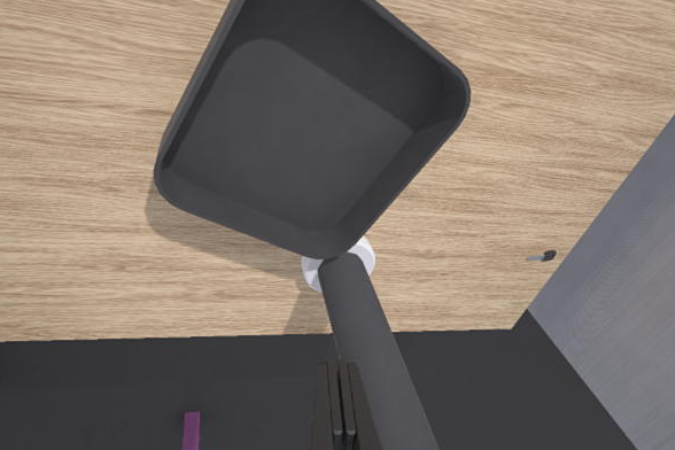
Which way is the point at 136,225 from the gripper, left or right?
Left, as far as I can tell.

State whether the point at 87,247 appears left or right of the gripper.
Left for the point at 87,247.

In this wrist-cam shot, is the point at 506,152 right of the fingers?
yes

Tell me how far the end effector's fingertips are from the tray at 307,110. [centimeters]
Distance is 30.3 centimeters.

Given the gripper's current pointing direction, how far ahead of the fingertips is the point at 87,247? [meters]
Approx. 0.287 meters.

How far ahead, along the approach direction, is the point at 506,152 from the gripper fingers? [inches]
The point at 506,152: 13.8 inches.

